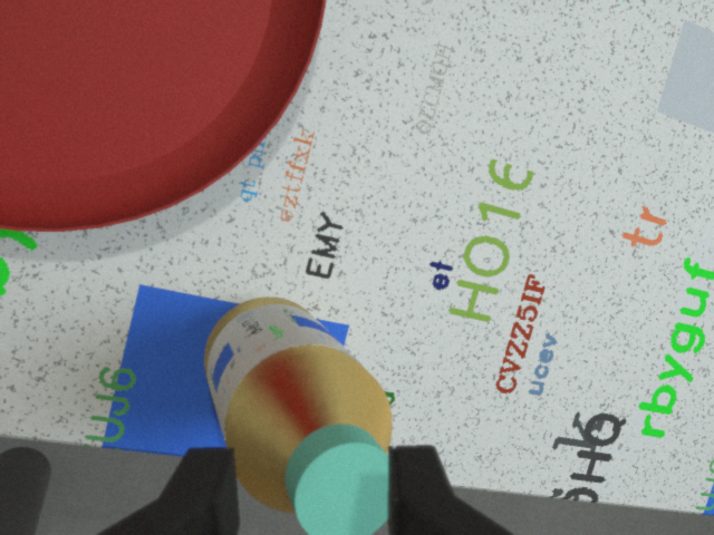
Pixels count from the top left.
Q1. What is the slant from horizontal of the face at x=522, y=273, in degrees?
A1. 0

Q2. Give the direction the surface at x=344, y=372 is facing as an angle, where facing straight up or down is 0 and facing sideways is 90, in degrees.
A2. 60

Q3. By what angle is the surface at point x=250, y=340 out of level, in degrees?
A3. 90

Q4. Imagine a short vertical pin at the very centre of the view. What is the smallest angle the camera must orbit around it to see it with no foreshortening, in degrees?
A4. 69

